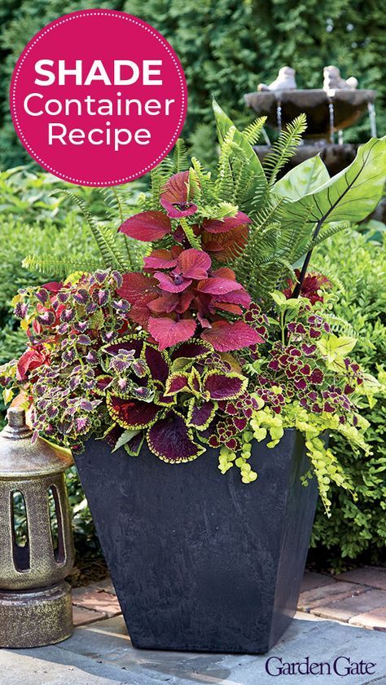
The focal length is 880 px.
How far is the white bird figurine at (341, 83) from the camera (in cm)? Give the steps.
Edge pixels: (323, 81), (357, 81)
True size ≈ 22.2 cm
Apparent size = 357 − 323 = 34 px
Depth = focal length × true size / apparent size = 880 × 22.2 / 34 = 574.6 cm
